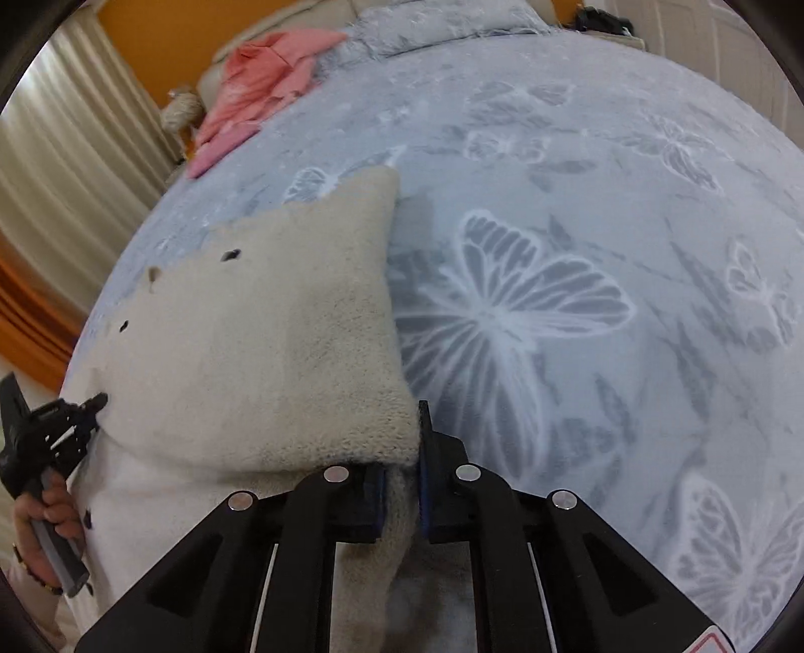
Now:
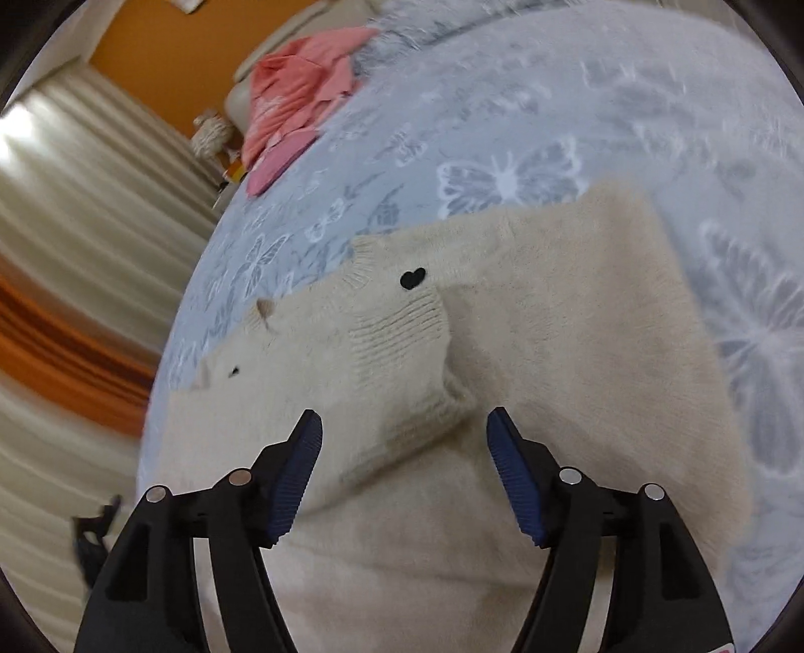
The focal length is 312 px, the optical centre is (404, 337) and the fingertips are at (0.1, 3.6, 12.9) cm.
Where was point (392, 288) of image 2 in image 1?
[216, 263]
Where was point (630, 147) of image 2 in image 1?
[447, 151]
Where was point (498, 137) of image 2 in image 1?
[352, 147]
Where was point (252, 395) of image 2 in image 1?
[128, 344]
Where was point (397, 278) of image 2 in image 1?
[221, 255]
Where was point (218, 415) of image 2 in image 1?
[106, 360]
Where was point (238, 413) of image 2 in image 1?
[117, 358]
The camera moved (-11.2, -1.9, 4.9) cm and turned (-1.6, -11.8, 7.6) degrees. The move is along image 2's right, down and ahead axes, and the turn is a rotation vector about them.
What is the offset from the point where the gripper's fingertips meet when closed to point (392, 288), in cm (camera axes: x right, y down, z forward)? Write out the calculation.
In image 1: (216, 263)
Lens distortion: too large to triangulate
Depth ~ 21.6 cm
Right of the camera = (x - centre x) * depth / focal length = (392 - 404) * 21.6 / 312 = -0.8 cm
Down from the camera = (y - centre y) * depth / focal length = (288 - 337) * 21.6 / 312 = -3.4 cm
From the fingertips = (right, down, depth) - fingertips = (-0.8, -3.4, 21.6) - (0.1, 3.6, 12.9) = (-0.9, -7.0, 8.7) cm
Between the fingers? no
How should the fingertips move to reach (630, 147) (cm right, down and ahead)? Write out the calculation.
In image 1: (447, 151)
Lens distortion: too large to triangulate
Depth ~ 15.5 cm
Right of the camera ~ 17.1 cm
Down from the camera ~ -14.4 cm
From the fingertips = (right, down, depth) - fingertips = (17.1, -14.4, 15.5) - (0.1, 3.6, 12.9) = (17.0, -18.0, 2.6) cm
Between the fingers? no
